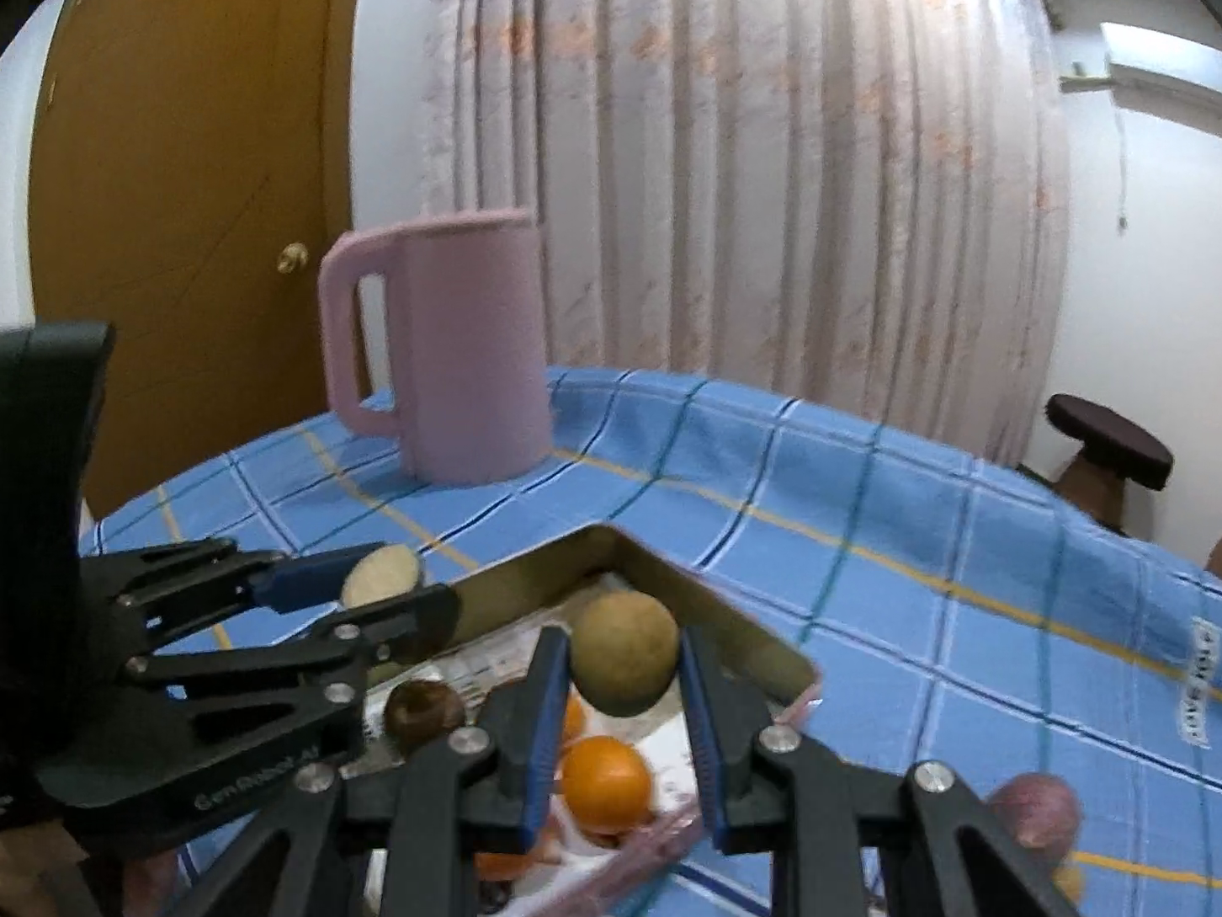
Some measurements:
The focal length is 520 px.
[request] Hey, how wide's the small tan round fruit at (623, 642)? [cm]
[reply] 2.3 cm
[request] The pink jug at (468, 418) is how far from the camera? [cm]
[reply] 38.3 cm
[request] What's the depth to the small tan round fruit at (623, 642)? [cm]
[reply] 10.8 cm
